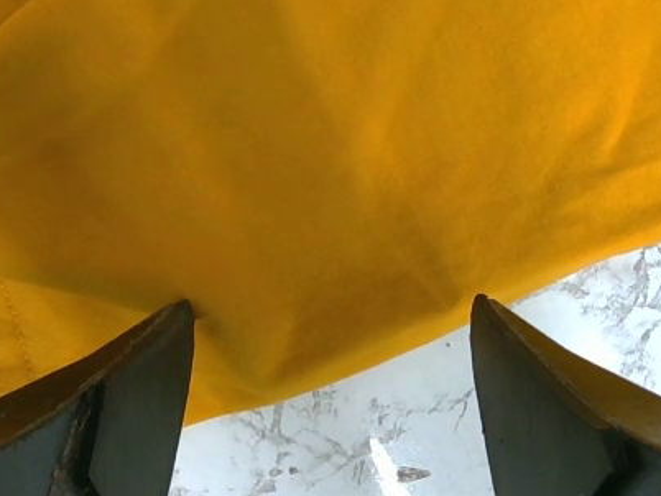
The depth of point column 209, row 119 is 6 in.
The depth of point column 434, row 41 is 6 in.
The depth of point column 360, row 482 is 8 in.
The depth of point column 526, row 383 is 4 in.
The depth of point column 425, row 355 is 7 in.
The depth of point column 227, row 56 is 6 in.
